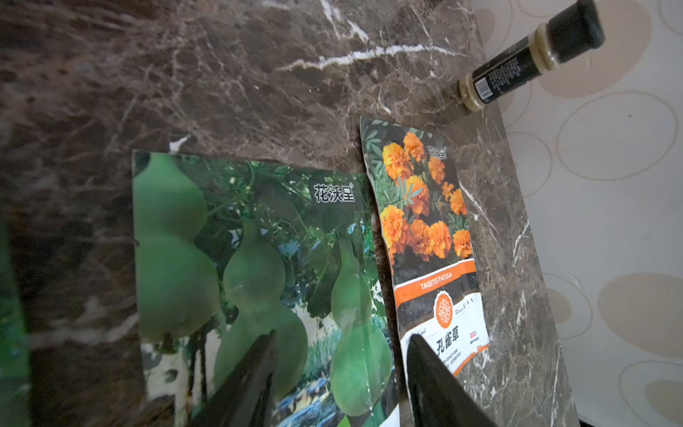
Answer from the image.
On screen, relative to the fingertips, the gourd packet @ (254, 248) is higher.
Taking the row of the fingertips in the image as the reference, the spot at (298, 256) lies above it.
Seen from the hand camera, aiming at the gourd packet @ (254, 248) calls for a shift up.
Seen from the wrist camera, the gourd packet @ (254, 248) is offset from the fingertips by 4 cm to the left.
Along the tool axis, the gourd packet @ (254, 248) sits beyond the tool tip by 2 cm.
